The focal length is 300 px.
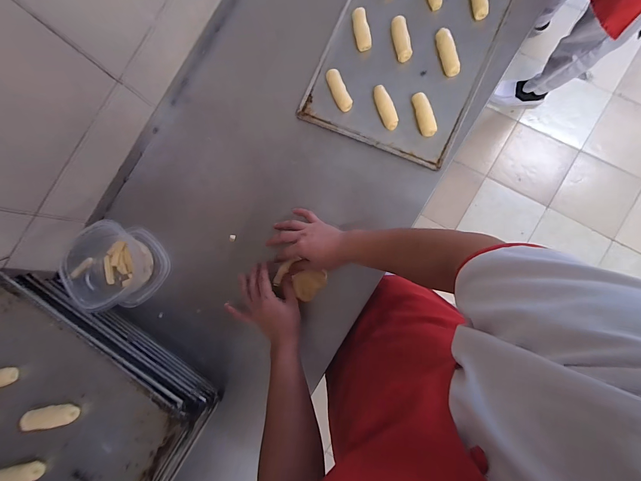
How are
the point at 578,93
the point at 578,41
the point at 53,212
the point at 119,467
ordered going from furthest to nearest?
the point at 578,93 > the point at 578,41 > the point at 53,212 > the point at 119,467

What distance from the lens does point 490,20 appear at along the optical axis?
2.017ft

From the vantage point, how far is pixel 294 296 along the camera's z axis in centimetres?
60.1

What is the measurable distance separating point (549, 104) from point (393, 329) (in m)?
1.537

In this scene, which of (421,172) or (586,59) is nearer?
(421,172)

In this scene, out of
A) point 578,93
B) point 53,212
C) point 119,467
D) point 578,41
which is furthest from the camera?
point 578,93

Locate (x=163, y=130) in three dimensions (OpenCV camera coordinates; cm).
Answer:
(-38.1, -26.8, 72.2)

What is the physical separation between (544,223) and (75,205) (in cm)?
173.7

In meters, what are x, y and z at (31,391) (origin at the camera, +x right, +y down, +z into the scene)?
(-0.549, 0.287, 0.563)

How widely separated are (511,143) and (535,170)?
16.9 centimetres

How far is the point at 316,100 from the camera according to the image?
65.0 centimetres

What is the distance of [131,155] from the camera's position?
0.692 metres

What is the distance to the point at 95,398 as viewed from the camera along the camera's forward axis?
512 millimetres

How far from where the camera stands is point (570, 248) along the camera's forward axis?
1380mm

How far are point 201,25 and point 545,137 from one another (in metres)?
1.546

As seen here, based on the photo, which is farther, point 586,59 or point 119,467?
point 586,59

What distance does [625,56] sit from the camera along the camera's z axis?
136.4cm

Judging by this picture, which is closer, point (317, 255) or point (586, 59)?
point (317, 255)

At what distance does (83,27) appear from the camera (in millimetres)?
487

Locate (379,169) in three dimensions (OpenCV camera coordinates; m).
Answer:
(0.126, -0.152, 0.631)

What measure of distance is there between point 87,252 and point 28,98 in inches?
12.69

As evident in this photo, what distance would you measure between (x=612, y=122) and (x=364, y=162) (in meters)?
1.531

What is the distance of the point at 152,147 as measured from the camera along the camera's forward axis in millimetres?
722
